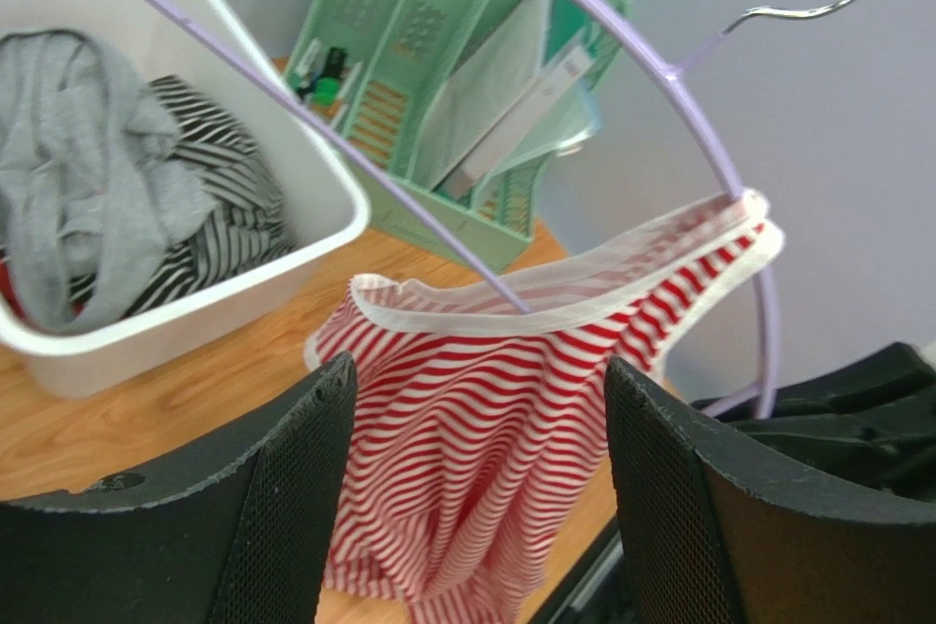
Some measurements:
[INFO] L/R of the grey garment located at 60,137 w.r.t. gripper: left
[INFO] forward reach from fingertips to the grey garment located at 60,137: 27.7 cm
